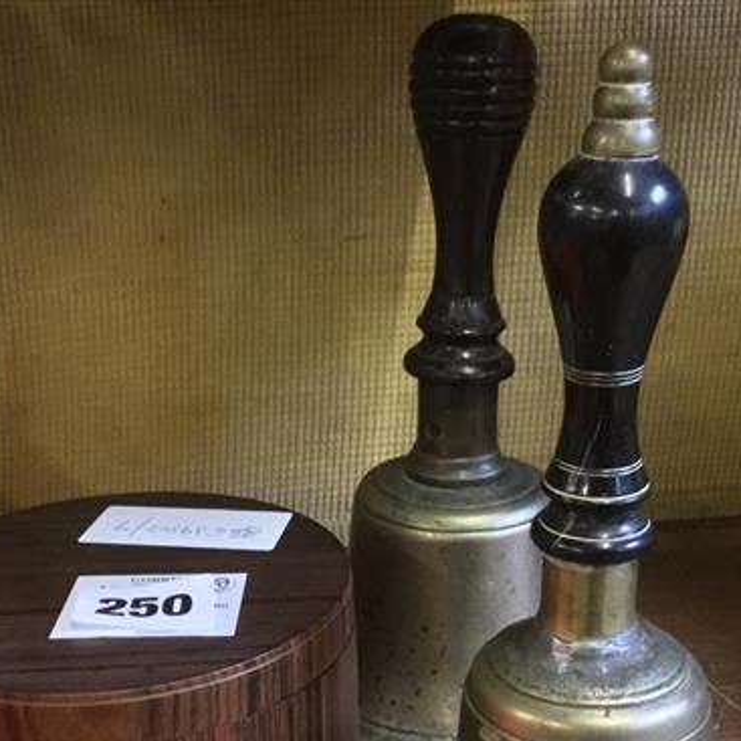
Operator: Need the black turned handle at (606, 313)'s length. Tell me briefly.
Robot: About 0.128 m, I think.
